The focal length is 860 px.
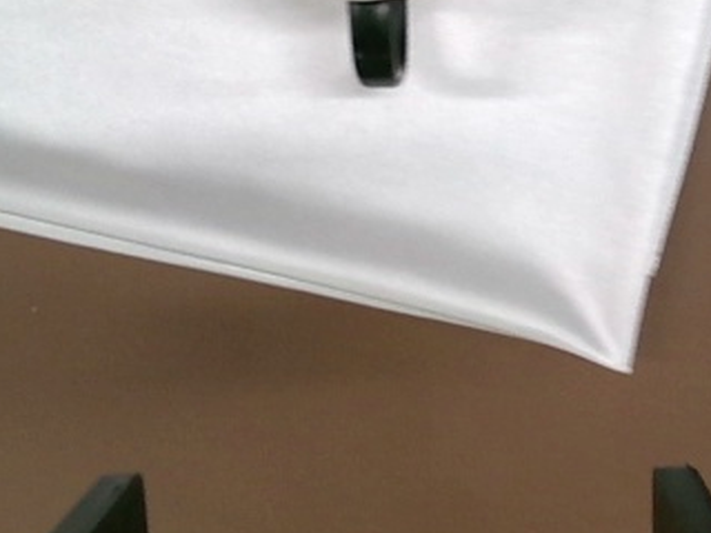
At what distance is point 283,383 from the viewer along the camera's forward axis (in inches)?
16.22

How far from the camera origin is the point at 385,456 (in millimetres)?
413

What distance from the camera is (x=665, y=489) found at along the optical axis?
141 mm

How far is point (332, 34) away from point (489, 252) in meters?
0.117

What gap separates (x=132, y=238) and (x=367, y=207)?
10.8 centimetres

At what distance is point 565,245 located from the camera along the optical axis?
36.9 cm

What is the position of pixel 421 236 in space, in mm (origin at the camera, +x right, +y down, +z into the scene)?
(29, -14, 380)

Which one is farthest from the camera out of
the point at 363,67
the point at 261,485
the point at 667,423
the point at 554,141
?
the point at 261,485

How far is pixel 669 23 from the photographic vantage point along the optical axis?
13.48 inches

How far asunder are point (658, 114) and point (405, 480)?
0.204 m

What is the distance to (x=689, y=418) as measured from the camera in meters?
0.386

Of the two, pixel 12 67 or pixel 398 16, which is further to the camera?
pixel 12 67

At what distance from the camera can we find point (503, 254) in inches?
14.77

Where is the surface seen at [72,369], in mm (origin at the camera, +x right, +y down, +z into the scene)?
(-131, 47, 426)

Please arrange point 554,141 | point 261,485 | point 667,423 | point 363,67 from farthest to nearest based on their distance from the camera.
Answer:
point 261,485
point 667,423
point 554,141
point 363,67

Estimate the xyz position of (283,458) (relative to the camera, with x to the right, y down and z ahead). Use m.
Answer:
(-0.032, 0.089, 0.421)

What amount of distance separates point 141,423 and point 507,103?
22.7 centimetres

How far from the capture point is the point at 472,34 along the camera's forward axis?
35.8 cm

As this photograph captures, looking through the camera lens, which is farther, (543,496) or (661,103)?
(543,496)

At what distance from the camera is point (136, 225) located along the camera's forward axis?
0.401 metres

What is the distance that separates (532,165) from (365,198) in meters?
0.074

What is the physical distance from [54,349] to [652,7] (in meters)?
0.313

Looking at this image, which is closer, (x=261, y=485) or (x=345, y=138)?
(x=345, y=138)
